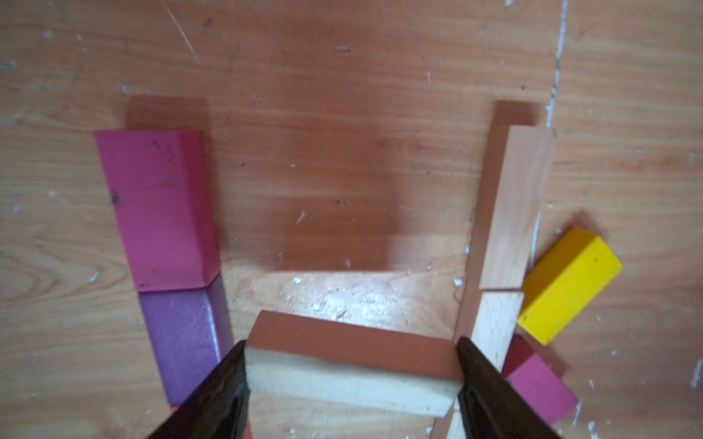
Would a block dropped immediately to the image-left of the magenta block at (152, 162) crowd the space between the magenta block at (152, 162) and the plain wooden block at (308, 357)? no
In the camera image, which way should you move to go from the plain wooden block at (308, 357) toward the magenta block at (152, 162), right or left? left
